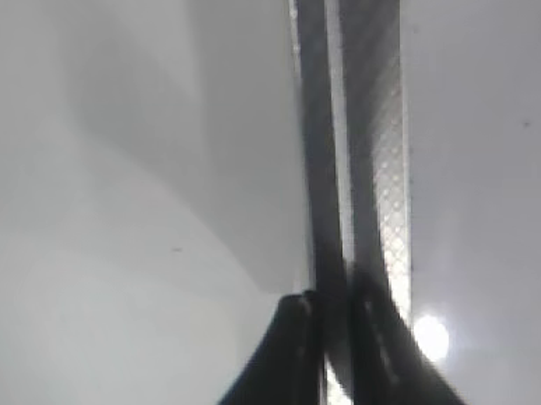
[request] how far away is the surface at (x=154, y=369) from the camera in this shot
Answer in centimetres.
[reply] I'd estimate 13.1 centimetres.
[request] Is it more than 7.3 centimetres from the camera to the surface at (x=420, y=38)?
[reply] Yes
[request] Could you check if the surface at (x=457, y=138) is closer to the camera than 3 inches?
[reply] No
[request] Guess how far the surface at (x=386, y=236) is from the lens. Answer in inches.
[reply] Maybe 4.8 inches.
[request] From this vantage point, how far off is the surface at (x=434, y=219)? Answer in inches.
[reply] The surface at (x=434, y=219) sits about 4.7 inches away.
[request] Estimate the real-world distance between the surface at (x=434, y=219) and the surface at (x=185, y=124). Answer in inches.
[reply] Just about 1.8 inches.
